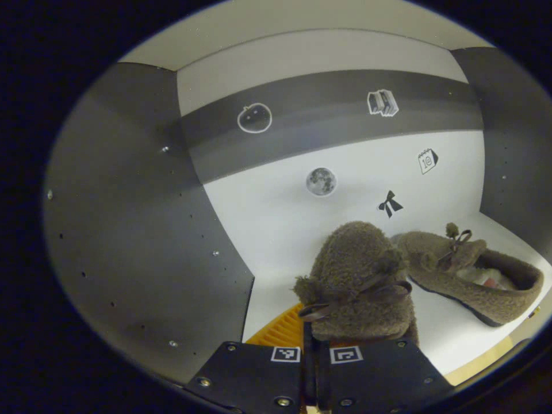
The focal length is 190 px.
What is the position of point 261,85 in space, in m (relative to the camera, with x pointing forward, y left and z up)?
(0.185, 0.027, 0.172)

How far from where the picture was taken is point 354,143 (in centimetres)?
20.6

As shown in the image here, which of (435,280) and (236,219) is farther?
(236,219)

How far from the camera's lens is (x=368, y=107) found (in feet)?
0.599

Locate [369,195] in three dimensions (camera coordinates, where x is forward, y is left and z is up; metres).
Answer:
(0.233, -0.130, 0.019)

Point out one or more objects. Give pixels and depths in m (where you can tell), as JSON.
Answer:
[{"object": "fuzzy brown shoe", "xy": [353, 282]}, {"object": "shoe cabinet", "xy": [138, 230]}, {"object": "white shelf", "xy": [282, 230], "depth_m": 0.270}]

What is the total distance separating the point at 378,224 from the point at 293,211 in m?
0.136

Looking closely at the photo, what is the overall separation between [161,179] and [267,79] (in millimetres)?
180

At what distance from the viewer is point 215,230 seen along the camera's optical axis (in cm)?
24.2

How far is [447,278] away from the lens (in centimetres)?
11.8

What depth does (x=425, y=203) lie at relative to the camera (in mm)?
225

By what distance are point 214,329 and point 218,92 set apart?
32.2 centimetres

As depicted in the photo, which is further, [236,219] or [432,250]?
[236,219]

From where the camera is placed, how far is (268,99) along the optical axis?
7.58 inches

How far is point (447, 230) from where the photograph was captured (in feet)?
0.501

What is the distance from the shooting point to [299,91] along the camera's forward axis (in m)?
0.185

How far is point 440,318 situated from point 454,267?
0.083 m
